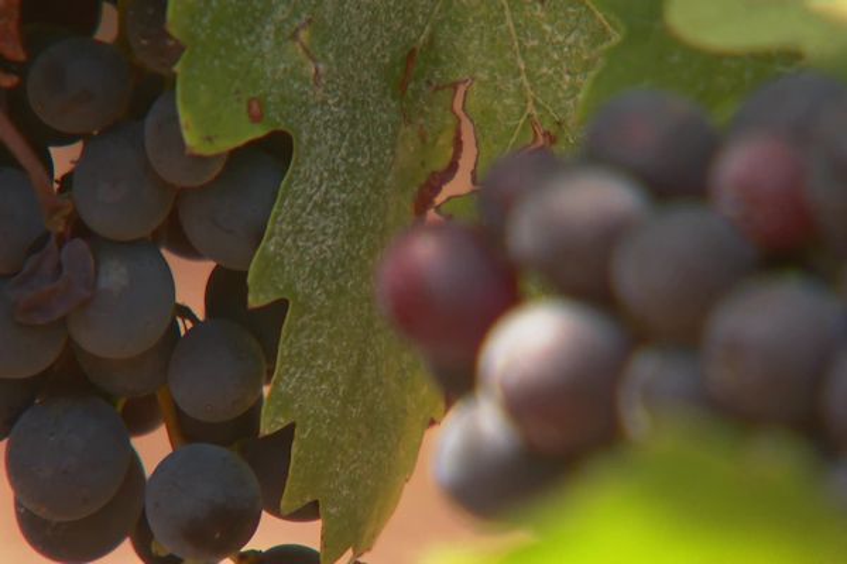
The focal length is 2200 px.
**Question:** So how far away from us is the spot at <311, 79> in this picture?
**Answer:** 29.9 centimeters

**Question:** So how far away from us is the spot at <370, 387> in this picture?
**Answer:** 30.9 centimeters

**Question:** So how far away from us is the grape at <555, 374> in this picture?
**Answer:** 18.6 centimeters

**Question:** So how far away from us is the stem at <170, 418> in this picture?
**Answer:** 30.9 centimeters

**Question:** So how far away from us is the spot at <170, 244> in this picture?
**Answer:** 31.4 centimeters

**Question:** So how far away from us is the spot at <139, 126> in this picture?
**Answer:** 29.6 centimeters

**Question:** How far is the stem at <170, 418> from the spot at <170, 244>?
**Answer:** 2.5 centimeters

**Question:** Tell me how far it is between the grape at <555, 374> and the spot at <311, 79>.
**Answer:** 12.2 centimeters

